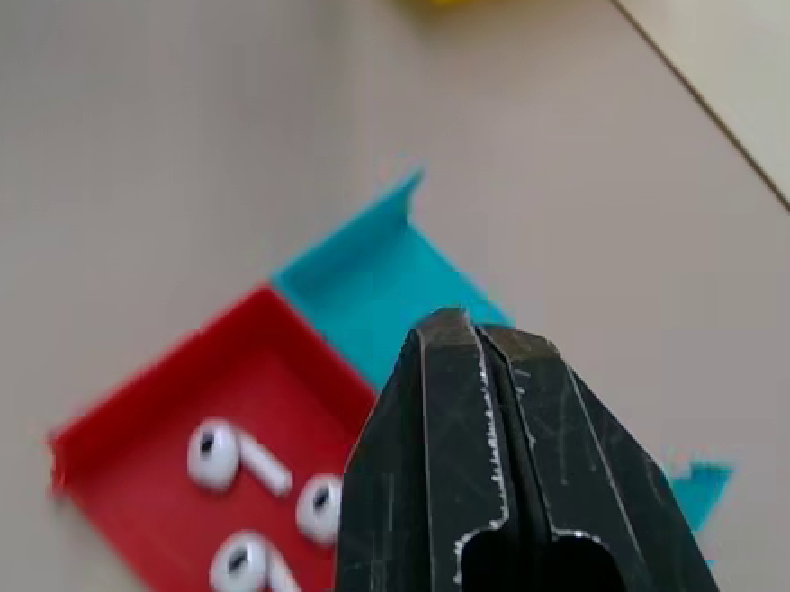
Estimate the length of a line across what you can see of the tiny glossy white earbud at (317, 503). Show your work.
Physical size ≈ 1.8 cm
Edge pixels: (315, 541), (320, 475)
Apparent size = sqrt((320 - 315)^2 + (541 - 475)^2) = 66 px
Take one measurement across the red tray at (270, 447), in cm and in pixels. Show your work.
Physical size ≈ 7.6 cm
Edge pixels: (138, 573), (352, 370)
Apparent size = sqrt((352 - 138)^2 + (573 - 370)^2) = 295 px
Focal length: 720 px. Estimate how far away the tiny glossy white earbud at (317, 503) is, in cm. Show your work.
Distance = focal length * physical size / apparent size = 720 * 1.8 / 66 = 19.6 cm
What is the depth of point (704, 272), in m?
0.299
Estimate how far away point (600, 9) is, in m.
0.373
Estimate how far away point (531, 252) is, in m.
0.275
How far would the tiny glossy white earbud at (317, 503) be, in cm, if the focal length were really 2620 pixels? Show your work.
Distance = focal length * physical size / apparent size = 2620 * 1.8 / 66 = 71.5 cm
